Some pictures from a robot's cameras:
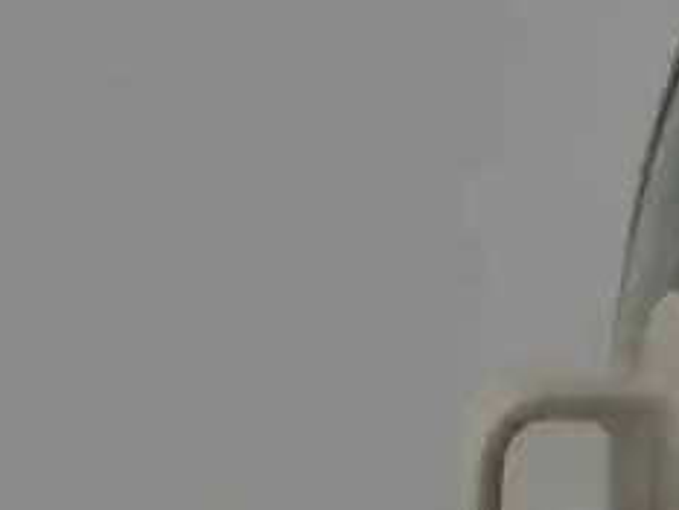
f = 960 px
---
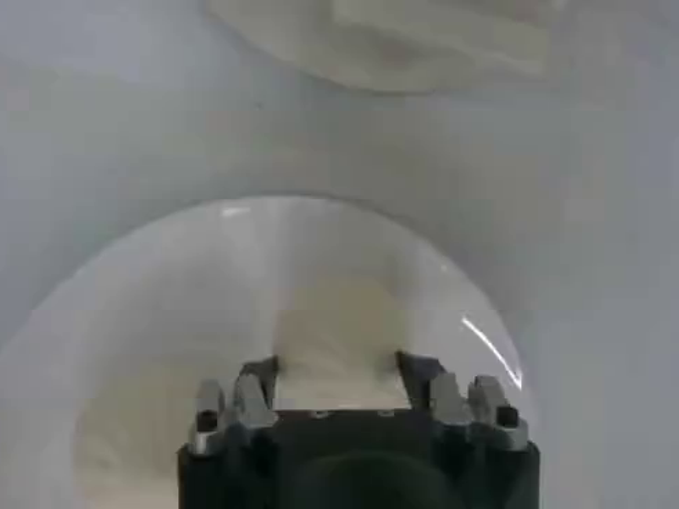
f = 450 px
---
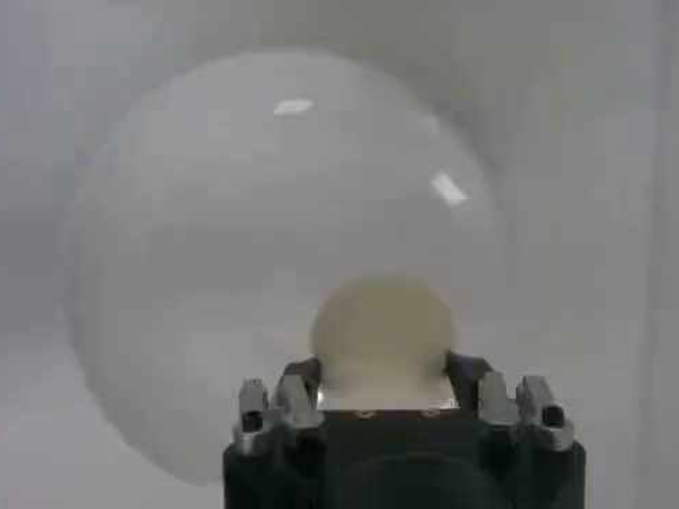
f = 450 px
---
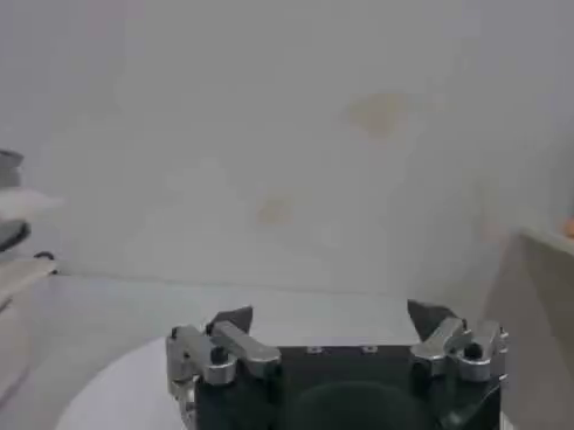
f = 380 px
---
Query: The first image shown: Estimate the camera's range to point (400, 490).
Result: 51.4 centimeters
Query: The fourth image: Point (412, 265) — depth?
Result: 66.8 centimeters
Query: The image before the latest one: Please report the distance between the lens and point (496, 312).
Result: 36.5 centimeters
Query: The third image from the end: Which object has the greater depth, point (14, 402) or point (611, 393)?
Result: point (611, 393)
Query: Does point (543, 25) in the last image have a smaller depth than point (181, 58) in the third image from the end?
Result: no
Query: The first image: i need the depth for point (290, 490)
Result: 51.9 centimeters
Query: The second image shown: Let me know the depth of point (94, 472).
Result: 21.8 centimeters
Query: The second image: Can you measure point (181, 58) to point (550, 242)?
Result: 26.5 centimeters
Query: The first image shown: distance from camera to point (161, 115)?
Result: 54.6 centimeters
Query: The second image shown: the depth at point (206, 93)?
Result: 25.6 centimeters
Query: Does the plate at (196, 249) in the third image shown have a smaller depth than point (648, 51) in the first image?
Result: yes
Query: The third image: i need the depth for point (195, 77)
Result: 29.6 centimeters
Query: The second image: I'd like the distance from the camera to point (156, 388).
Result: 22.8 centimeters
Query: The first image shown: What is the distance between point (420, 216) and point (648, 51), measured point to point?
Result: 15.6 centimeters
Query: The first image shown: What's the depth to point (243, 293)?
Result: 53.4 centimeters
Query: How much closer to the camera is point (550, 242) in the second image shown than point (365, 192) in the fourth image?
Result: 32.7 centimeters
